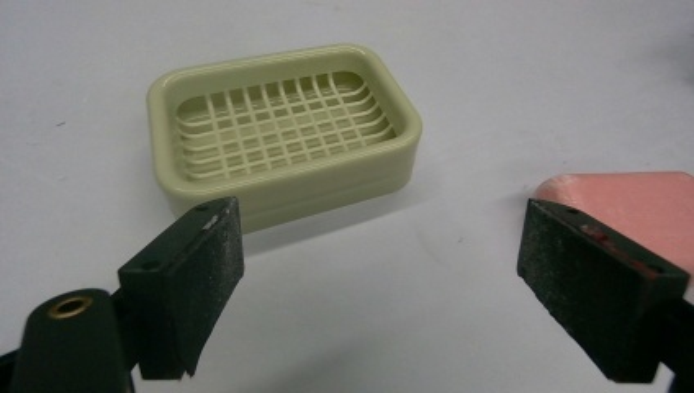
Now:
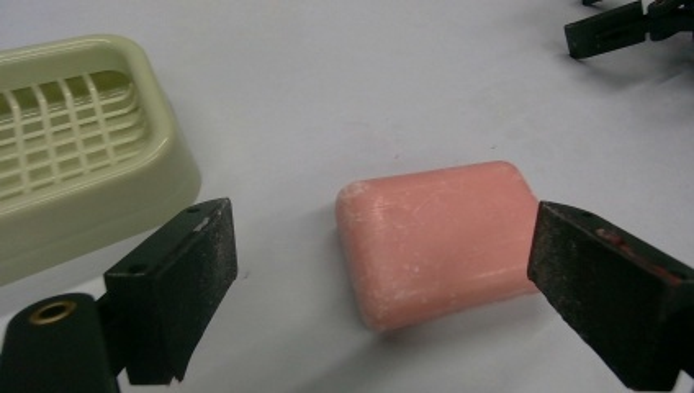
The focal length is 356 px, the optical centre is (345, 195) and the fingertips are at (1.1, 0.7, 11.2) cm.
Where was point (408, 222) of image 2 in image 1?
[613, 209]
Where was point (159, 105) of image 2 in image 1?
[405, 101]
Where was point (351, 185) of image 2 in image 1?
[559, 176]
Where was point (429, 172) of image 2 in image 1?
[620, 174]
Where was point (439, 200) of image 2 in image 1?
[635, 196]
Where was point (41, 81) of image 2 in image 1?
[302, 75]
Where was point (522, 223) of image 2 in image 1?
out of view
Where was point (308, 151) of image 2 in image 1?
[491, 150]
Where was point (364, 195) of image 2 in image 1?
[573, 185]
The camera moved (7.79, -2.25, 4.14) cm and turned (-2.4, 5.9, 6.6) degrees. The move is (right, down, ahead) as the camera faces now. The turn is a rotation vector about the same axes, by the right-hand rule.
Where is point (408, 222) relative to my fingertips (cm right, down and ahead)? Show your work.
In image 1: (613, 209)
Lens distortion: small
Corrected for the turn = (613, 209) rotated by (2.4, -5.9, -6.6) degrees = (559, 167)
Parallax in x = 559 − 408 = 151 px
Pixels from centre = 559 − 345 = 214 px
Depth = (focal length × move right − pixels from centre × move ahead) ÷ parallax = (356 × 7.79 − 214 × 4.14) ÷ 151 = (2773.24 − 885.96) ÷ 151 = 1887.28 ÷ 151 = 12.5 cm
Right of the camera = (x − centre x) × depth ÷ focal length = (408 − 345) × 12.5 ÷ 356 = 2.2 cm
Down from the camera = (y − centre y) × depth ÷ focal length = (222 − 195) × 12.5 ÷ 356 = 0.9 cm
From the fingertips = (right, down, depth) − fingertips = (2.2, 0.9, 12.5) − (1.1, 0.7, 11.2) = (1.1, 0.2, 1.3) cm
Between the fingers? maybe
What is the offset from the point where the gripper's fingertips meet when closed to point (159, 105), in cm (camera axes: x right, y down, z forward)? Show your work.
In image 1: (405, 101)
Lens distortion: small
Corrected for the turn = (405, 101) rotated by (2.4, -5.9, -6.6) degrees = (356, 82)
Parallax in x = 356 − 159 = 197 px
Pixels from centre = 356 − 345 = 11 px
Depth = (focal length × move right − pixels from centre × move ahead) ÷ parallax = (356 × 7.79 − 11 × 4.14) ÷ 197 = (2773.24 − 45.54) ÷ 197 = 2727.7 ÷ 197 = 13.8 cm
Right of the camera = (x − centre x) × depth ÷ focal length = (159 − 345) × 13.8 ÷ 356 = -7.2 cm
Down from the camera = (y − centre y) × depth ÷ focal length = (105 − 195) × 13.8 ÷ 356 = -3.5 cm
From the fingertips = (right, down, depth) − fingertips = (-7.2, -3.5, 13.8) − (1.1, 0.7, 11.2) = (-8.3, -4.2, 2.6) cm
Between the fingers? no
